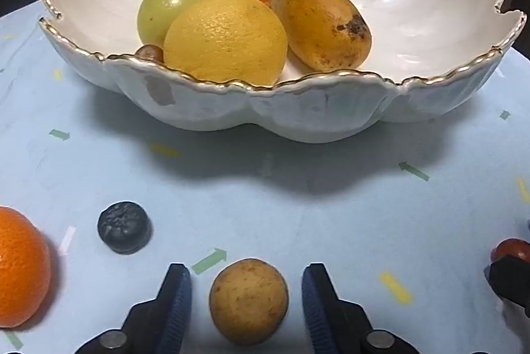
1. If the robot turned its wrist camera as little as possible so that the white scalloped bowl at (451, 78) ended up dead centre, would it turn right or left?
Right.
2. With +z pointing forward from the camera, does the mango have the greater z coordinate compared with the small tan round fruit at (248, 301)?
Yes.
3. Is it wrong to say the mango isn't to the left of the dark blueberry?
No.
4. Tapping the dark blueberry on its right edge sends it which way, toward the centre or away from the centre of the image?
Away from the centre.
